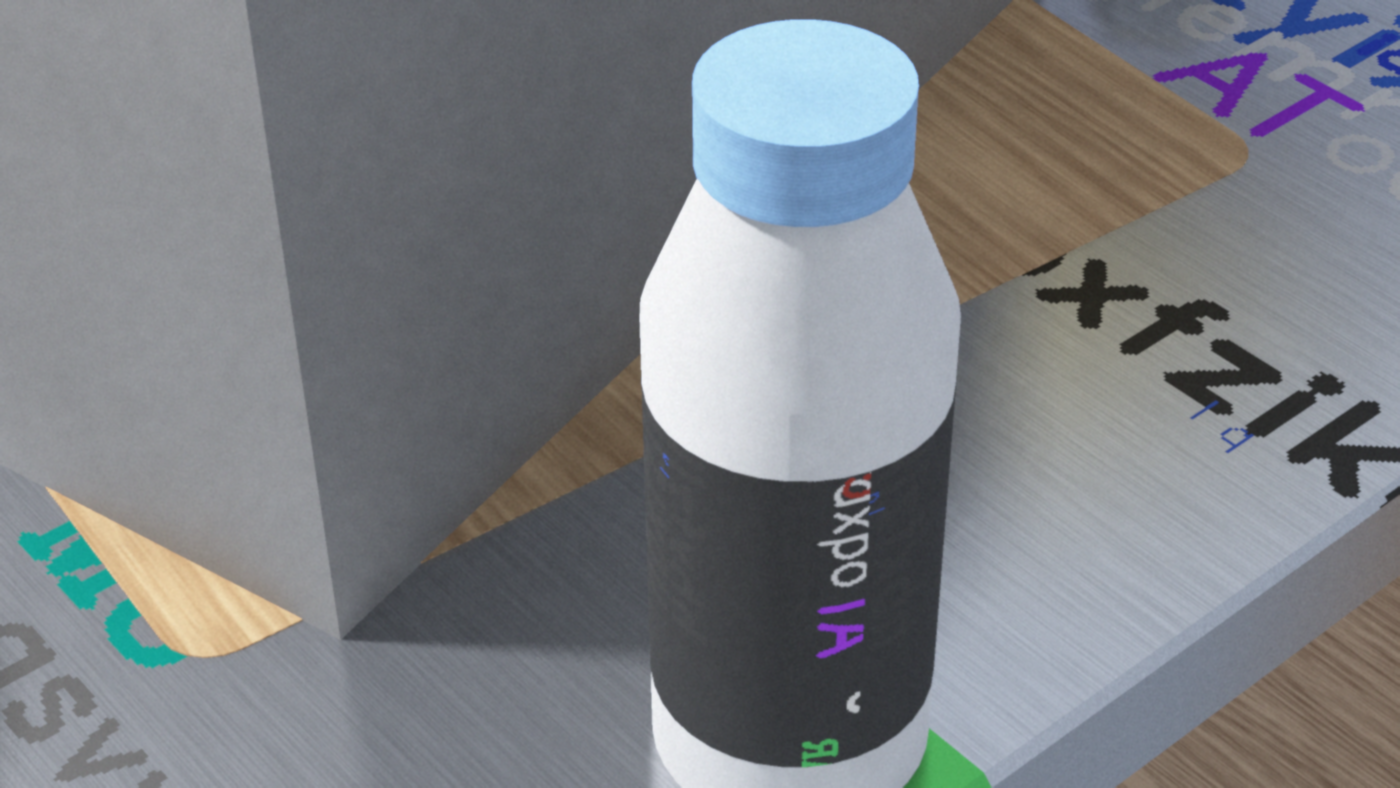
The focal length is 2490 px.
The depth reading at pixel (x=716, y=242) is 33.6 centimetres.
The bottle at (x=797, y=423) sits 34.0 centimetres from the camera.
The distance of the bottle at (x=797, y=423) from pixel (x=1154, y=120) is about 23.0 centimetres.
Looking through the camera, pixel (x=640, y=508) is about 45.3 centimetres away.
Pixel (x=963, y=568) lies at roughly 44.1 centimetres from the camera.
